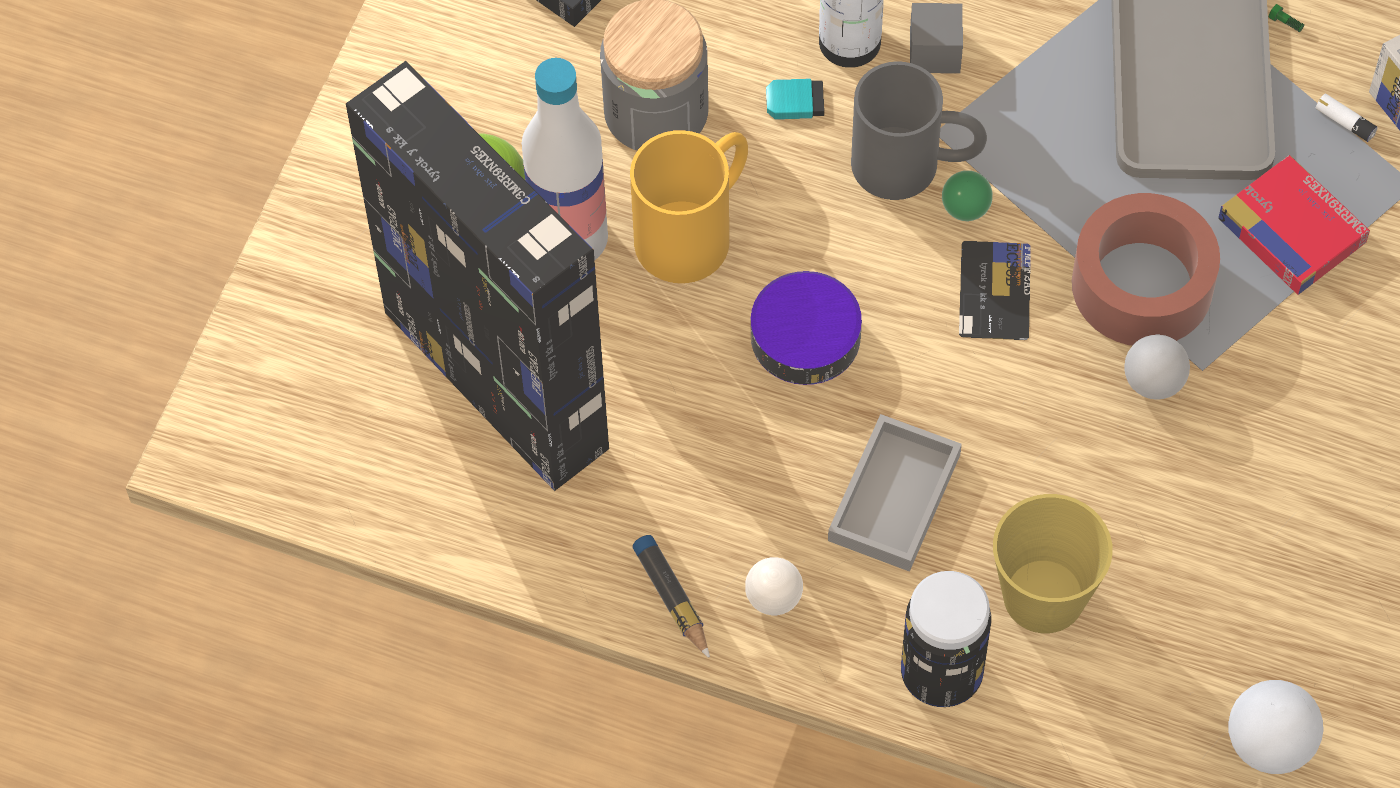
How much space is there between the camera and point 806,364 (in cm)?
265.6

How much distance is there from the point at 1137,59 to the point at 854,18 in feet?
0.784

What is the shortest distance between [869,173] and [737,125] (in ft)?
0.407

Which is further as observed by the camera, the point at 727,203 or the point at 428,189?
the point at 727,203

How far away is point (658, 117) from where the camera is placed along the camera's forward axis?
8.956 feet

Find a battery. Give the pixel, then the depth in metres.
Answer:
(1346, 117), 2.775 metres

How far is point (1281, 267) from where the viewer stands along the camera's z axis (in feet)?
8.889

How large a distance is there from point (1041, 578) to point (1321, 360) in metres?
0.290

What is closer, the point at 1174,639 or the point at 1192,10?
the point at 1174,639

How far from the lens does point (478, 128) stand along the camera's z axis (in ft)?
9.177

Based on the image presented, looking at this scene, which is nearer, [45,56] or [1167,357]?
[1167,357]

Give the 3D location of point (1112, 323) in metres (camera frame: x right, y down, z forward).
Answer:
(0.316, -0.054, 2.679)

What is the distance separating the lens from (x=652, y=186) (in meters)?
2.722

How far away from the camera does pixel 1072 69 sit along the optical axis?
2815 millimetres

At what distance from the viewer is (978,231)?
274.7cm

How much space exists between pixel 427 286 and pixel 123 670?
0.856 metres

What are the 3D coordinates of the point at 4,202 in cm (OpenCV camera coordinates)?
(-70.0, -19.3, 352.4)

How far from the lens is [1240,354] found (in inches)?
106.02
